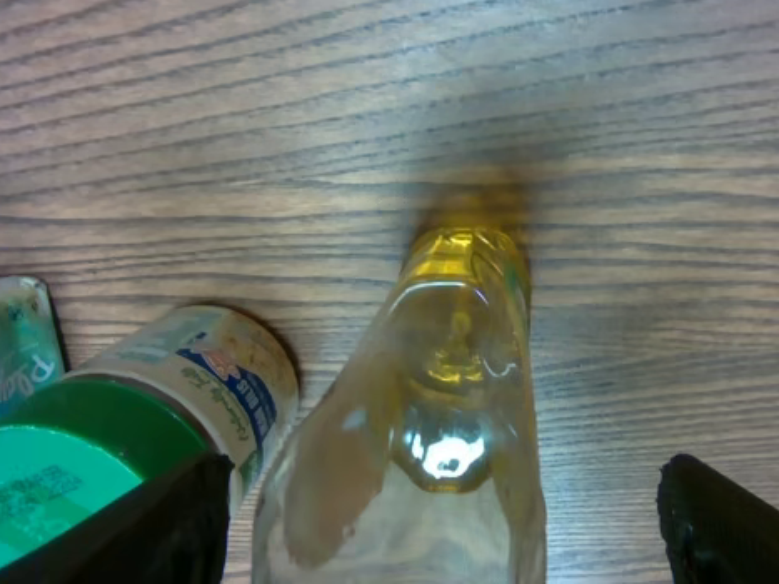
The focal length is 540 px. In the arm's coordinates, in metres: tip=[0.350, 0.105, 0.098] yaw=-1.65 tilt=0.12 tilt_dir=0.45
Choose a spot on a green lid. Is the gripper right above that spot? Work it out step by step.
Green lid: pixel (92, 436)
Spot straight below the gripper: (476, 286)
Offset right in the picture ≈ -0.089 m
Offset up in the picture ≈ -0.014 m
Picture right, in the arm's axes = (cos(yaw), sin(yaw)) = (cos(-1.65), sin(-1.65)) = (-0.079, -0.997)
Picture up, in the arm's axes = (-sin(yaw), cos(yaw)) = (0.997, -0.079)
Move = offset right × picture right + offset up × picture up = -0.089 × (-0.079, -0.997) + (-0.014) × (0.997, -0.079) = (-0.007, 0.090) m
New position = tip + move = (0.350, 0.105) + (-0.007, 0.090) = (0.343, 0.195) m
Length of the move = √((-0.007)² + 0.090²) = 0.090 m
Lined up (within 0.02 m)? 0.090 ≥ 0.02, so no
